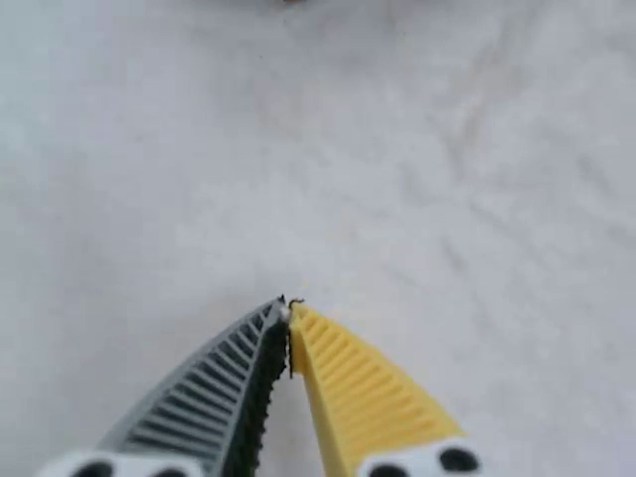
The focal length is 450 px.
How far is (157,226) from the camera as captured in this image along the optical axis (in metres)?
0.161

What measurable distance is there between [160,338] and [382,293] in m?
0.078

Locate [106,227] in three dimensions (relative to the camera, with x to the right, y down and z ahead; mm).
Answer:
(-78, -5, 165)

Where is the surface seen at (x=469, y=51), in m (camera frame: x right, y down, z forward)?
(0.048, -0.060, 0.144)

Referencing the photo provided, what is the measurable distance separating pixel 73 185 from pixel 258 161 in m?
0.074

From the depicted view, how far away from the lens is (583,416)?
0.408 feet

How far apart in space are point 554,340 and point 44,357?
17.1 centimetres

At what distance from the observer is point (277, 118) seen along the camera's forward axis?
6.15 inches

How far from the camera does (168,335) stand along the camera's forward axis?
6.08 inches

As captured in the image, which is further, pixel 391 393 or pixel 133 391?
pixel 133 391

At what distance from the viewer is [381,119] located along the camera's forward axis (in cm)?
14.7

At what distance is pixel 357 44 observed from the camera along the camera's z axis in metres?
0.153

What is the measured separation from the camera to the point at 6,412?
164 mm

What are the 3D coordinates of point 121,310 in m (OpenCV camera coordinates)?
(-0.070, 0.025, 0.159)

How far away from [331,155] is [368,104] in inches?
0.81

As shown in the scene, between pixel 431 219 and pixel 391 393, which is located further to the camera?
pixel 431 219

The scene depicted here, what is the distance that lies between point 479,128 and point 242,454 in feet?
0.372

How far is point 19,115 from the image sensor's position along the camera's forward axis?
0.585 ft

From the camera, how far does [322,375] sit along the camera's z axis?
10.1 cm

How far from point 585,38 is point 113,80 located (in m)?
0.163
